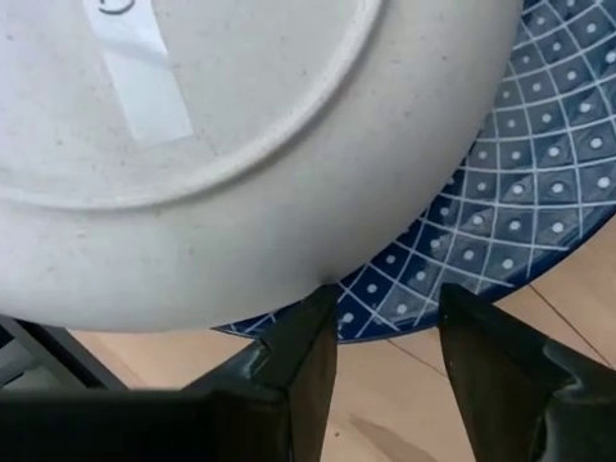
The lateral and vertical move bringing the gripper in line with the blue-patterned plate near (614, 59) is 0.053 metres to the right and 0.059 metres up.
Depth-wise, along the approach, the blue-patterned plate lies in front of the fingers by 0.015 metres.
